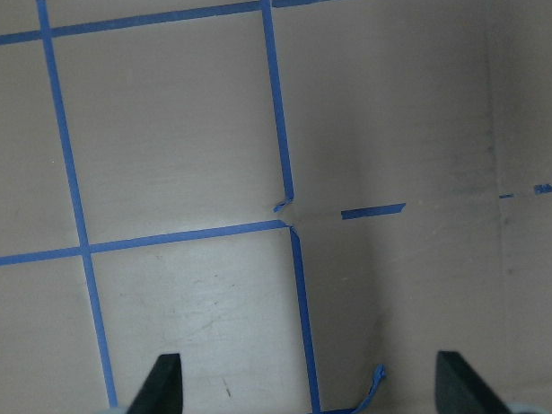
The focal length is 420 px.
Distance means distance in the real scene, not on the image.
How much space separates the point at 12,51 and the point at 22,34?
0.073ft

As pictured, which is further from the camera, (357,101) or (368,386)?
(368,386)

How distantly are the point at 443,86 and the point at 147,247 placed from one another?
1.258ft

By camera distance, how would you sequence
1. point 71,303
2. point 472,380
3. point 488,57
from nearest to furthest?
point 472,380 → point 488,57 → point 71,303

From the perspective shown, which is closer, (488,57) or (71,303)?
(488,57)

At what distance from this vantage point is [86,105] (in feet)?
1.526

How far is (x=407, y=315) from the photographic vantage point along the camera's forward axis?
0.493 m

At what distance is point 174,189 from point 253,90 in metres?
0.143

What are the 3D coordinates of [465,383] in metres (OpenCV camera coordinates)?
(0.056, 0.052, 0.122)

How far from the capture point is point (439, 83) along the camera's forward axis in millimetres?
462

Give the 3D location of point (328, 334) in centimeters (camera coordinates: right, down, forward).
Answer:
(6.3, 15.2, 49.5)

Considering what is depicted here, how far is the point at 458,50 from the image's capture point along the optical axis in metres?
0.458

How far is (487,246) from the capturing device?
19.02 inches

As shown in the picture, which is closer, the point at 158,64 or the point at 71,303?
the point at 158,64

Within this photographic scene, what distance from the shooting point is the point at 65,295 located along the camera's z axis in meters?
0.490

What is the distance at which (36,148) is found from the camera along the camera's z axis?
1.542 ft

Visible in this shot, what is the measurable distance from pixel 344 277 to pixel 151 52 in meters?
0.335

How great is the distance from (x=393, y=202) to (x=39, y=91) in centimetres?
41.8

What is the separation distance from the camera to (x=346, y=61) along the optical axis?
0.460 metres

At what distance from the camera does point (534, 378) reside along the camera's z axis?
50.2 centimetres

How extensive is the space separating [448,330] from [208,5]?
46.4 cm

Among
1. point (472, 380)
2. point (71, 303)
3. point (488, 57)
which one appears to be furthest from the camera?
point (71, 303)

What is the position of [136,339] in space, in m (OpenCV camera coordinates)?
(-0.165, 0.157, 0.496)
